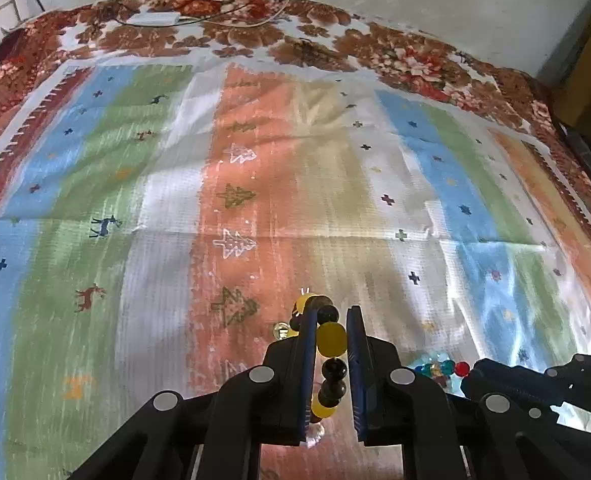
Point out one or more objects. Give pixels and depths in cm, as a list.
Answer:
- power strip (154, 17): 60.4 cm

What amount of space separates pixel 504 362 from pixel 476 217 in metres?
0.23

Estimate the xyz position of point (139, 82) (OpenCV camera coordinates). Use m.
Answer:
(-0.287, -0.279, 0.455)

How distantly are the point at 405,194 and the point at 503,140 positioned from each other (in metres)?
0.52

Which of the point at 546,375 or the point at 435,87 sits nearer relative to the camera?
the point at 546,375

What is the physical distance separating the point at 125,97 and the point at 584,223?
3.420 feet

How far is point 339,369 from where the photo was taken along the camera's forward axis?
110 mm

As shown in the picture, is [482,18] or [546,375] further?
[482,18]

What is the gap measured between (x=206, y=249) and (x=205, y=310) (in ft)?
0.21

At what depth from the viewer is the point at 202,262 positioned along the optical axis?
289 mm

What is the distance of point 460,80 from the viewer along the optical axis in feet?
2.51

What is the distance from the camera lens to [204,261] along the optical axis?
0.29 m

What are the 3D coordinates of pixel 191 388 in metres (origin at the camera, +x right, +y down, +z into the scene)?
(-0.085, 0.116, 0.216)

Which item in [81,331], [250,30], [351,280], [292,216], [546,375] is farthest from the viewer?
[250,30]

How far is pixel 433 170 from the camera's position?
462 mm

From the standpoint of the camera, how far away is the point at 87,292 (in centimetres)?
24.0

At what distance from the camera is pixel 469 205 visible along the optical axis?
1.413ft

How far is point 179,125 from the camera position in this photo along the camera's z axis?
0.40m
